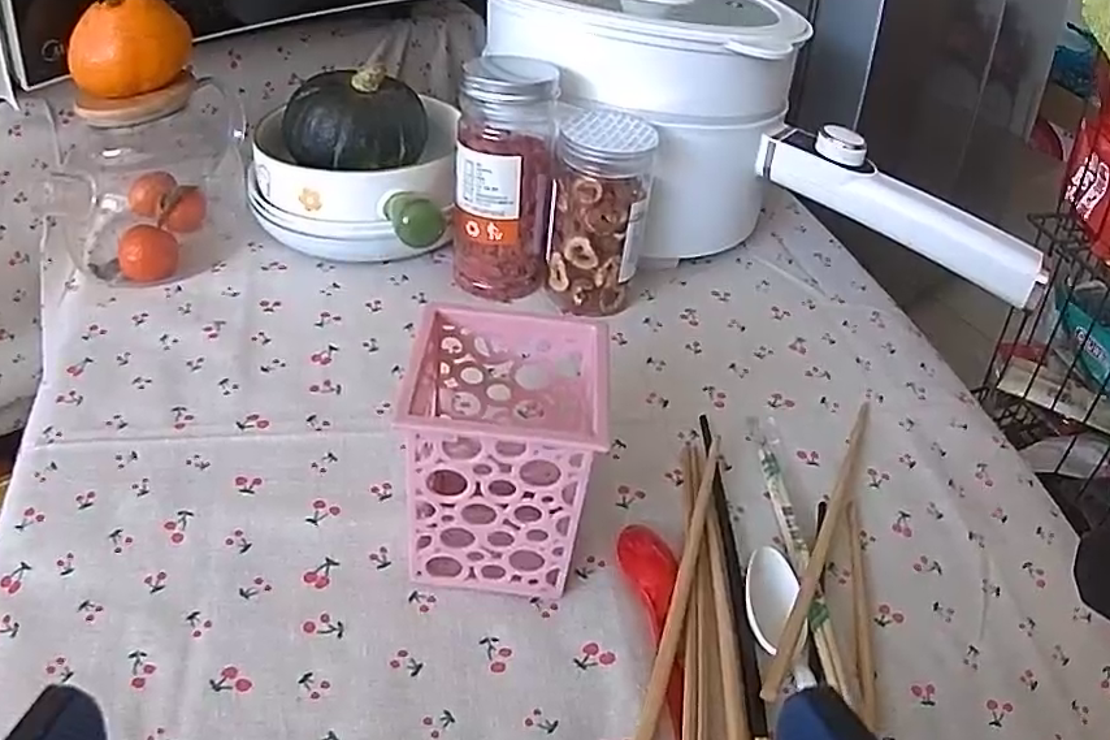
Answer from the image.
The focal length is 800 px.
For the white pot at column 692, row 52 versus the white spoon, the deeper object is the white pot.
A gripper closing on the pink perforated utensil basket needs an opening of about 7 centimetres.
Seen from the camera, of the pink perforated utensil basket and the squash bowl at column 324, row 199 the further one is the squash bowl.
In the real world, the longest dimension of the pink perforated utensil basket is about 12 centimetres.
